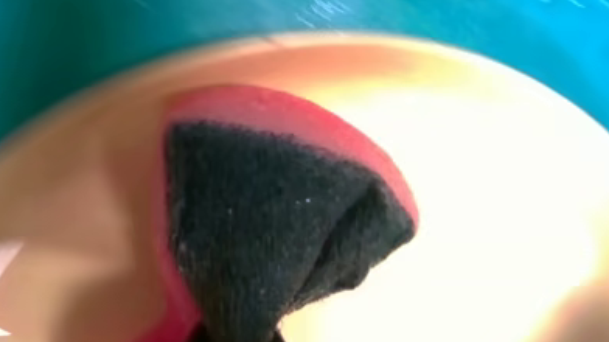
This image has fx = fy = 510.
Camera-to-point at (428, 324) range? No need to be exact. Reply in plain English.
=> The point at (428, 324) lies at roughly 13 cm from the camera.
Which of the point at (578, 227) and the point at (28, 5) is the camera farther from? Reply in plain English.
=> From the camera's viewpoint, the farther of the point at (578, 227) and the point at (28, 5) is the point at (578, 227).
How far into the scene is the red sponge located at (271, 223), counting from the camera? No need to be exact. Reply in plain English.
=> The distance between the lens and the red sponge located at (271, 223) is 9 cm.
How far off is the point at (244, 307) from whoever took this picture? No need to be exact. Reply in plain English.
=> The range from the camera to the point at (244, 307) is 9 cm.
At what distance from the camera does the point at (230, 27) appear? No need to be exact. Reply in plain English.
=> The depth of the point at (230, 27) is 10 cm.
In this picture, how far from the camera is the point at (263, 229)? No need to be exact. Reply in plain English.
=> Seen from the camera, the point at (263, 229) lies at a depth of 9 cm.
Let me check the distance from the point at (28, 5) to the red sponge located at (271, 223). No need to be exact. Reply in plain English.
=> Straight-line distance, the point at (28, 5) to the red sponge located at (271, 223): 6 cm.
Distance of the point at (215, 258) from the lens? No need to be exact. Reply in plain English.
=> The depth of the point at (215, 258) is 9 cm.
